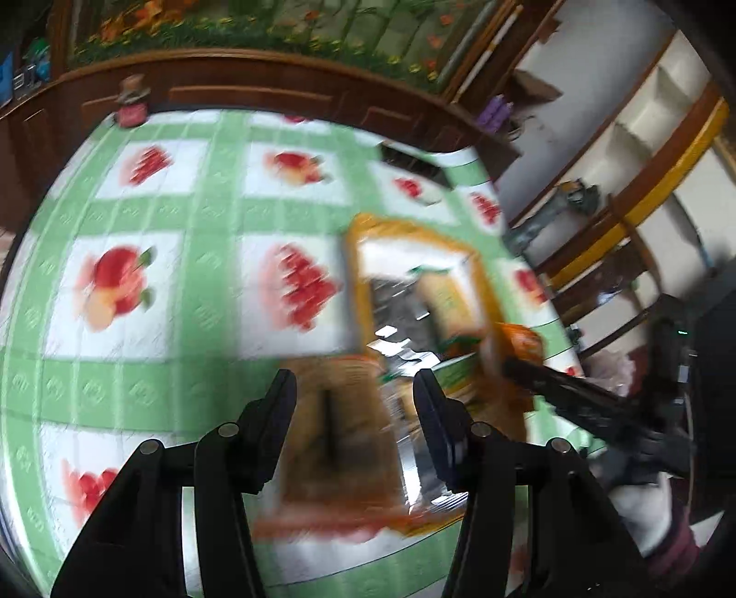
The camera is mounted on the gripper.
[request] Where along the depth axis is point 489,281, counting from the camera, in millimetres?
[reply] It's about 327 mm away.
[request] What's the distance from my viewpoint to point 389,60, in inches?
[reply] 35.5 in from the camera.
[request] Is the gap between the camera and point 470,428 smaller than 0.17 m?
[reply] Yes.
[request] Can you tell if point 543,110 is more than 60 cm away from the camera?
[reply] Yes.
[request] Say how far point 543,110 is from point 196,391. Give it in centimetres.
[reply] 198.5 cm
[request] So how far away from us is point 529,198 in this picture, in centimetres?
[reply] Maybe 136.7 cm.
